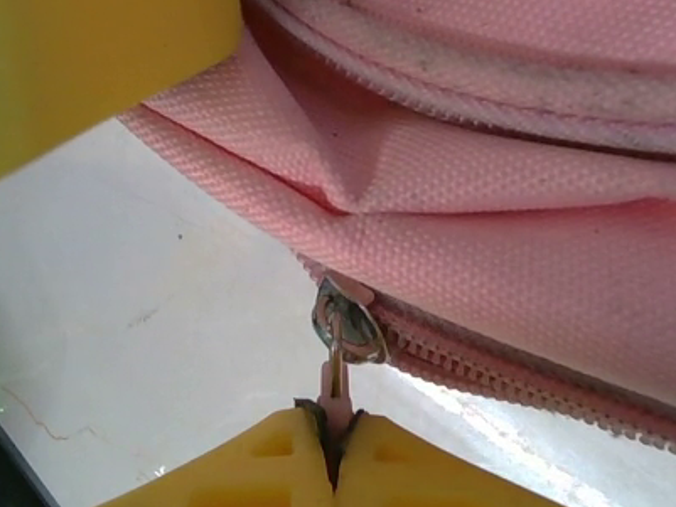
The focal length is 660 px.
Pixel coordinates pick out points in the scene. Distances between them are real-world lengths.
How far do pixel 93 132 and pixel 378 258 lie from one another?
0.184 metres

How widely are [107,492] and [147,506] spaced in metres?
0.212

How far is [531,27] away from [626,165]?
2.7 cm

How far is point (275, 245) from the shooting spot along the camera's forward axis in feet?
0.669

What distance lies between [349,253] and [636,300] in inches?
1.74

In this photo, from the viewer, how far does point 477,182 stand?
0.104 m

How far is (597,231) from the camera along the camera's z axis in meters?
0.104

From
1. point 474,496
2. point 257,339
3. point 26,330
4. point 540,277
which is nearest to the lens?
point 474,496

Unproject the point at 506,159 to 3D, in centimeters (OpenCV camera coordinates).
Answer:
(2.7, -1.5, 10.5)

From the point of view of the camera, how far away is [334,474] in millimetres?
77

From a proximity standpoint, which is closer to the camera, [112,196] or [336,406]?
[336,406]

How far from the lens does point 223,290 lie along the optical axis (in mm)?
217

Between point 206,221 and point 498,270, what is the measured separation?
137 mm

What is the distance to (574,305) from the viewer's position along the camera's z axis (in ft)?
0.333

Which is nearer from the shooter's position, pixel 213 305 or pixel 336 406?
pixel 336 406

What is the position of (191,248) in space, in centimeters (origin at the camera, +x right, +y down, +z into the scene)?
(-5.0, -0.2, 22.4)

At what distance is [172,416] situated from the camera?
0.234 metres

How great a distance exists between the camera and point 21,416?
0.286 metres

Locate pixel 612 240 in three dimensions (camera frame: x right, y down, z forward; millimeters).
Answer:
(43, -2, 103)

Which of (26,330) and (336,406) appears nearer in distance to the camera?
(336,406)

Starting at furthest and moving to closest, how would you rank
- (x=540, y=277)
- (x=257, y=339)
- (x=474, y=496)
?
(x=257, y=339), (x=540, y=277), (x=474, y=496)

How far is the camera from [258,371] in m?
0.211

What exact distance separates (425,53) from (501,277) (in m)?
0.040
